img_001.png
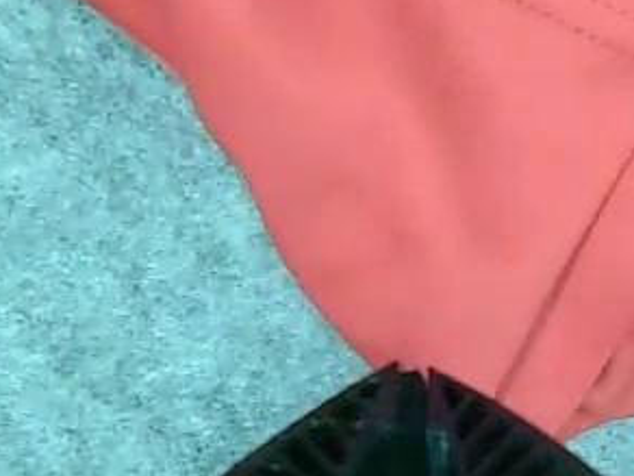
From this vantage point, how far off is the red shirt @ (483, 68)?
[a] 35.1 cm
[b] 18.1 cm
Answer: [b]
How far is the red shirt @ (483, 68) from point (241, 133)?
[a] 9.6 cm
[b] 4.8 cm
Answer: [b]
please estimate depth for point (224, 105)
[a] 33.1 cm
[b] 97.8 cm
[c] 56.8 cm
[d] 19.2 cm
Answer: [d]
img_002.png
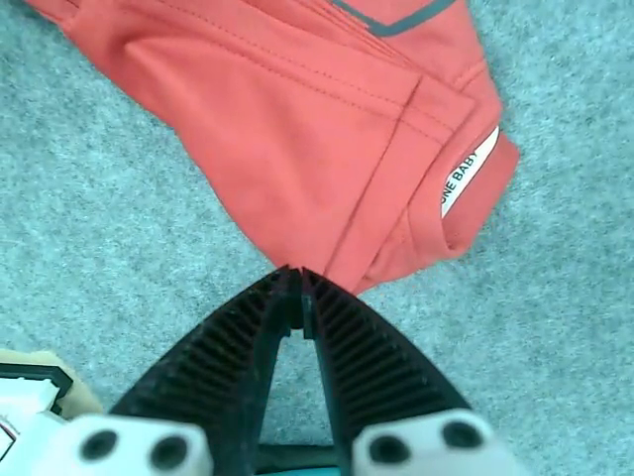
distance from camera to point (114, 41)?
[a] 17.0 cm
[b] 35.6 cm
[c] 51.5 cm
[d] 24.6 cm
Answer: [a]
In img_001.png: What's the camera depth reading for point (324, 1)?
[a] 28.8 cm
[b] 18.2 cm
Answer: [b]
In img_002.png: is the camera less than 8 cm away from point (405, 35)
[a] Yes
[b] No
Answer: [b]
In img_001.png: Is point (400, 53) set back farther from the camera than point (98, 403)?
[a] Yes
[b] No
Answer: [b]
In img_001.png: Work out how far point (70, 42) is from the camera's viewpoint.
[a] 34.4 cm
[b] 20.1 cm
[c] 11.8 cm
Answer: [b]
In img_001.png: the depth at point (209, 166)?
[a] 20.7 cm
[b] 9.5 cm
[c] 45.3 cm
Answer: [a]
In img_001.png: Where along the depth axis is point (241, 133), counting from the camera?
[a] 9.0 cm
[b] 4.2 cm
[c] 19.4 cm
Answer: [c]
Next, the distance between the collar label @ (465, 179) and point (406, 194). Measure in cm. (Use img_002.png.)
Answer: 2.5 cm.
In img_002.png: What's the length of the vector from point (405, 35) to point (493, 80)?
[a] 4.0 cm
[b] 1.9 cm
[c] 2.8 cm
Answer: [a]
